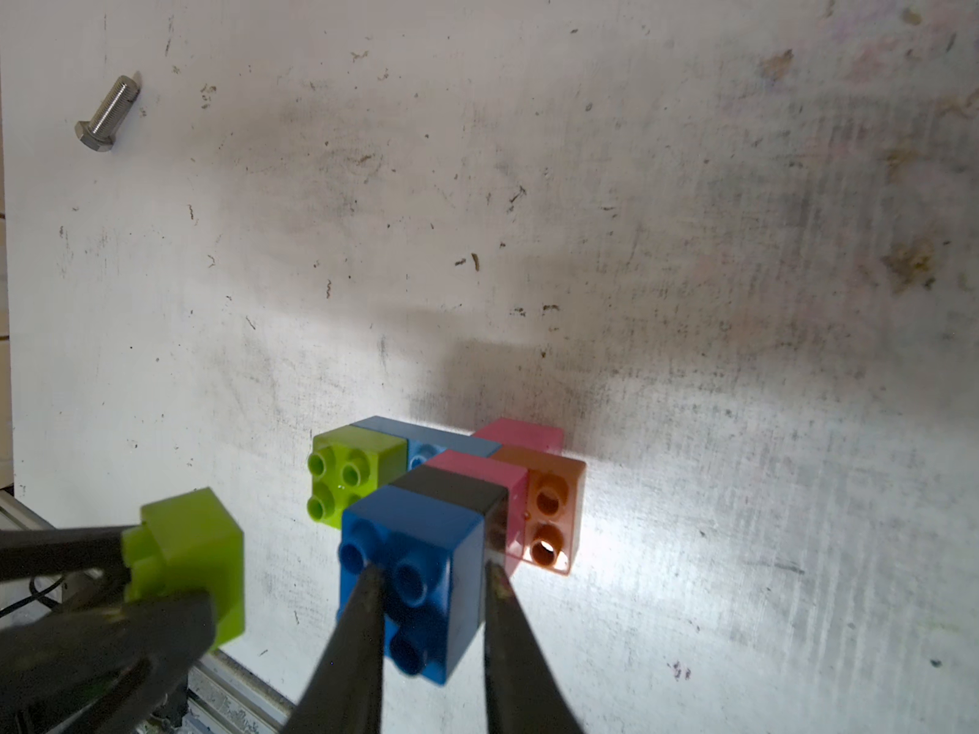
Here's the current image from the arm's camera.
What lateral offset separates the pink brick at (476, 467) from the gripper's fingertips?
Answer: Right: 1.3 cm
fingertips to the steel bolt under 90 cm?
[A] No
[B] Yes
Answer: B
Give me the fingertip distance to the lime green brick at (358, 457).
[A] 4.7 cm
[B] 12.4 cm
[C] 20.0 cm
[D] 7.6 cm
Answer: D
How far forward must the end effector still travel before its fingertips come level with the pink brick at (476, 467)?
[A] 4.7 cm
[B] 6.9 cm
[C] 3.2 cm
Answer: A
